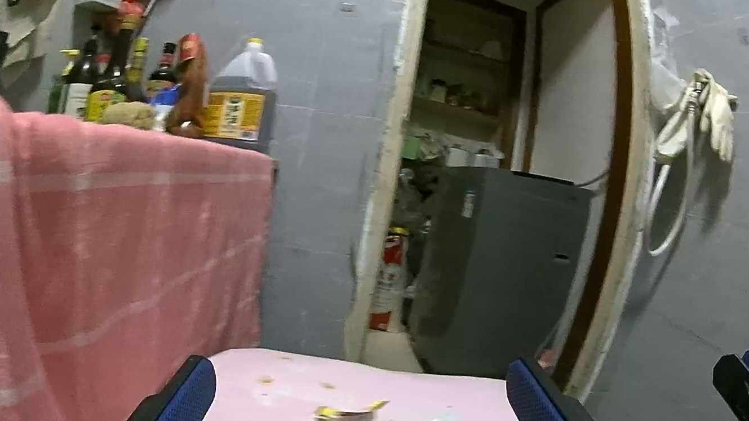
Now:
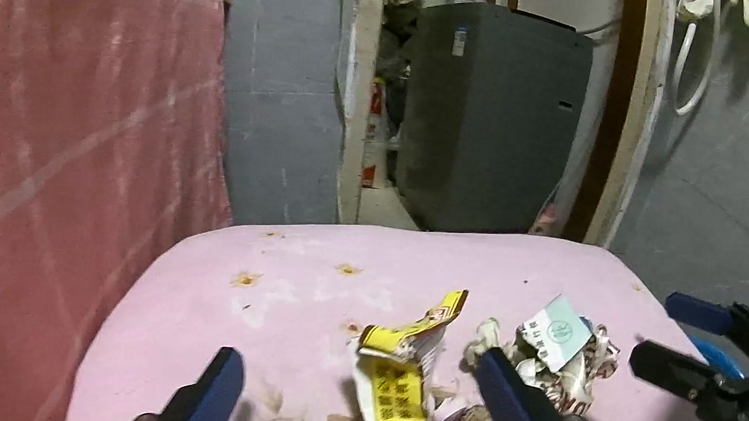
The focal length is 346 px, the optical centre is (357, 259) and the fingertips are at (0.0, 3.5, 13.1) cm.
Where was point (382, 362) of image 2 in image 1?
out of view
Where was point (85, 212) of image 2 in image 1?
[175, 318]
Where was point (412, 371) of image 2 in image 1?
out of view
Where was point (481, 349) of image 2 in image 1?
out of view
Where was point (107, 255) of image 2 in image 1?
[179, 346]
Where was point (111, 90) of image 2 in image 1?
[199, 247]
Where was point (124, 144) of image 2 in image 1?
[201, 280]
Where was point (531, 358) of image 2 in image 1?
out of view
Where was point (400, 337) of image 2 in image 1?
[336, 411]
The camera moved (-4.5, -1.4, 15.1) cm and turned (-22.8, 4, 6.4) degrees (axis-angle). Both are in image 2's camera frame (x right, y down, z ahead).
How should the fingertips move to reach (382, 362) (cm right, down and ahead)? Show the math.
Same point in image 1: out of view, so can't triangulate
Estimated depth ≈ 13.4 cm
Right of the camera = (x − centre x) × depth ÷ focal length = (382 − 357) × 13.4 ÷ 346 = 1.0 cm
Down from the camera = (y − centre y) × depth ÷ focal length = (362 − 259) × 13.4 ÷ 346 = 4.0 cm
Offset = (right, down, depth) − fingertips = (1.0, 4.0, 13.4) − (0.0, 3.5, 13.1) = (1.0, 0.5, 0.3) cm
Between the fingers? yes
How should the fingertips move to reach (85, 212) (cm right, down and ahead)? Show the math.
Same point in image 1: (175, 318)
Lens distortion: too large to triangulate
Estimated depth ≈ 16.7 cm
Right of the camera ≈ -17.2 cm
Down from the camera ≈ -3.0 cm
Offset = (right, down, depth) − fingertips = (-17.2, -3.0, 16.7) − (0.0, 3.5, 13.1) = (-17.2, -6.5, 3.6) cm
Between the fingers? no
